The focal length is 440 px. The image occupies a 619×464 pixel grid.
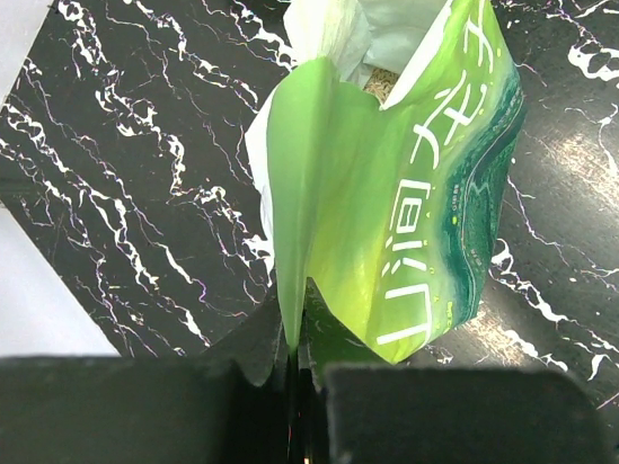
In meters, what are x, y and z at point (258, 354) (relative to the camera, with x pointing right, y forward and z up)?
(-0.009, 0.080, -0.022)

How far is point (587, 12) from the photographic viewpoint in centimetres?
32.2

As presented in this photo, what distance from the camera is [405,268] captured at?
201mm

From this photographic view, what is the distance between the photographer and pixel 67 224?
547 mm

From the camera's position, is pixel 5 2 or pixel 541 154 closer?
pixel 541 154

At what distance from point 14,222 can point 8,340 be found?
18.0 centimetres

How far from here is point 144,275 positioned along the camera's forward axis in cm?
50.5

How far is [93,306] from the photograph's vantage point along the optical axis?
54.1 cm

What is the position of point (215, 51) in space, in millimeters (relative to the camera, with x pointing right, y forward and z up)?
(-96, 444, 185)

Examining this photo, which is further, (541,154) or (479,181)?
(541,154)

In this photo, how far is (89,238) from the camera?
534 millimetres

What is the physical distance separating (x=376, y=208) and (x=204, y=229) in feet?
1.102

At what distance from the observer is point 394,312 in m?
0.195

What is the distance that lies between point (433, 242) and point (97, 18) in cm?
48.9

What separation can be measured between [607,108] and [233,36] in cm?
33.2

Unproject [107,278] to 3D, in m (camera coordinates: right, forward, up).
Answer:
(-0.245, 0.527, -0.057)

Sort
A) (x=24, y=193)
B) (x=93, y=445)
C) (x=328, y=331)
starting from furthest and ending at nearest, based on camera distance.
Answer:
(x=24, y=193) → (x=328, y=331) → (x=93, y=445)

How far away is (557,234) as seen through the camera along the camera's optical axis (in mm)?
342

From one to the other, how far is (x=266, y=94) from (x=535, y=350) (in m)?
0.328

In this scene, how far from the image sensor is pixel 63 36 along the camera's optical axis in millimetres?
524

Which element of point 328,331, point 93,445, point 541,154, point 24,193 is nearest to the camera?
point 93,445

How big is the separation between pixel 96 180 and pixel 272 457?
0.530 meters

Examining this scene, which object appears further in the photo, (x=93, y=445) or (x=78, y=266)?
(x=78, y=266)
